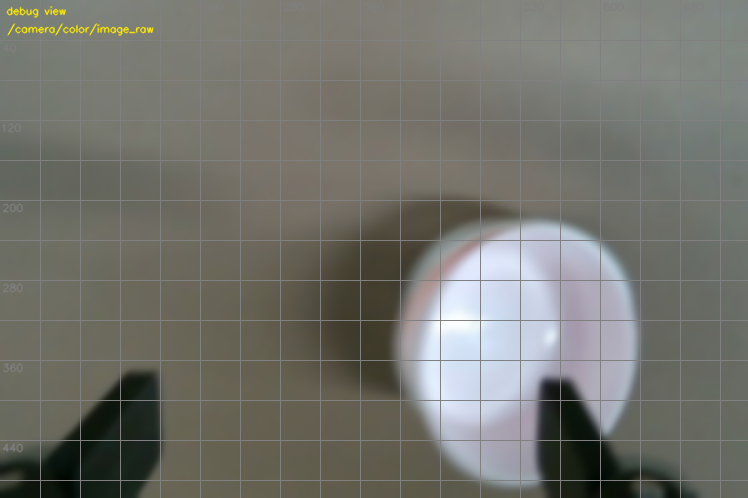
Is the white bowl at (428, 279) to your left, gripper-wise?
No
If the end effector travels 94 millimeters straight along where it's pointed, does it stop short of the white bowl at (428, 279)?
Yes
